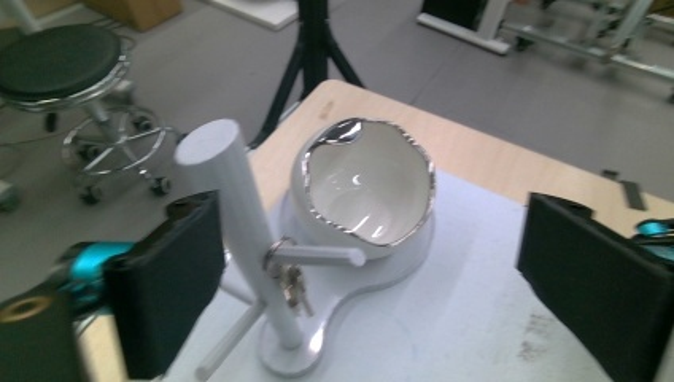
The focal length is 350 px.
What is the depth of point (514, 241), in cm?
37.7
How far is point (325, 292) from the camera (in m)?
0.324
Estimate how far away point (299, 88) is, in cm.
153.1
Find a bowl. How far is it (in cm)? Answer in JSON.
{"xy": [363, 171], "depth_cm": 36.8}
